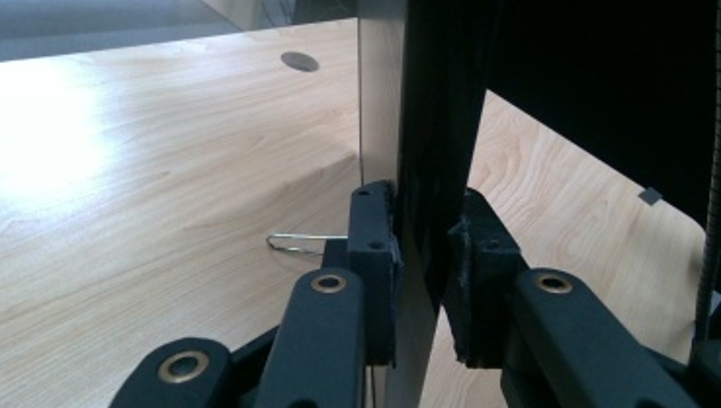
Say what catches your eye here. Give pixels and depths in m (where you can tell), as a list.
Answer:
- thin board (426,125): 0.075 m
- thin bent wire (299,243)

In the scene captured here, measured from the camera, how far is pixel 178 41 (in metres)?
0.487

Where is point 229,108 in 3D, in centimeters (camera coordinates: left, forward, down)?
(12.9, 42.4, -9.4)

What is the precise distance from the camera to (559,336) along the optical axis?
0.059 metres

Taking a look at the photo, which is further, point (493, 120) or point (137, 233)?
point (493, 120)

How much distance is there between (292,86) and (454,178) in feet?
1.446

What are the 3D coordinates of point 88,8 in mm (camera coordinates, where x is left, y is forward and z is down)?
(1069, 1704, -770)

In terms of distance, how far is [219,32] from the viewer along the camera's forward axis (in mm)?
1902

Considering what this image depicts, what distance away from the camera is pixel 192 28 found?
1855 millimetres

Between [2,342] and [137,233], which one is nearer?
[2,342]

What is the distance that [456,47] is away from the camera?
67mm

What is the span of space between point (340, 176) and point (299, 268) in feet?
0.387

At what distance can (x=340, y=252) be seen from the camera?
95mm

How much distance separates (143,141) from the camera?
35.6 cm

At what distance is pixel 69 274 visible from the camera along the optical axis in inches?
10.09

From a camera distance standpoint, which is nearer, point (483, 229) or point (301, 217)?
point (483, 229)

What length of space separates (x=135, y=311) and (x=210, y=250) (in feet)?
0.203

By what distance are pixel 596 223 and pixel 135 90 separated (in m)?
0.498
